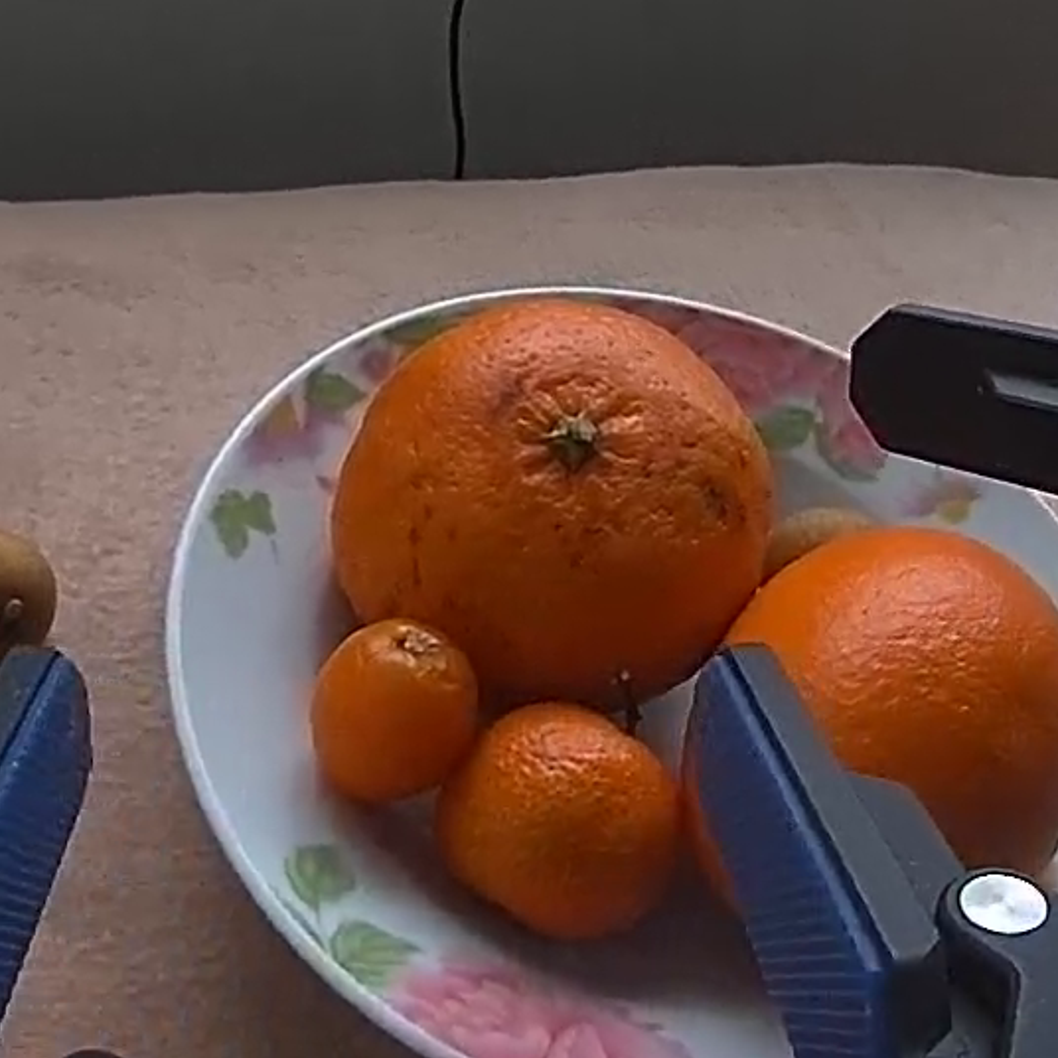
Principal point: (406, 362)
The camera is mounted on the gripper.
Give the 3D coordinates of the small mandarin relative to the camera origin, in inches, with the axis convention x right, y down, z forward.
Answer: (0.0, 2.0, 6.5)
